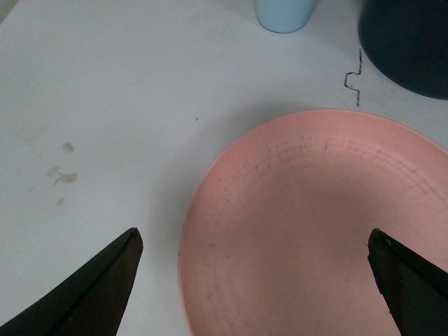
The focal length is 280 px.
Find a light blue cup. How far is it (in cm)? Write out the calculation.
Pixel: (278, 15)
Opposite edges: (257, 16), (309, 16)
Apparent size = 309 − 257 = 52 px
Physical size ≈ 5.2 cm
Distance from the camera = focal length × physical size ÷ apparent size = 280 × 5.2 ÷ 52 = 28.0 cm
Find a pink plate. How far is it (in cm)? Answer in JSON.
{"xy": [285, 210], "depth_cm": 21.4}
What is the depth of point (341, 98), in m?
0.256
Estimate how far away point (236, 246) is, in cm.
20.4
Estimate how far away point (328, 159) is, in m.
0.227
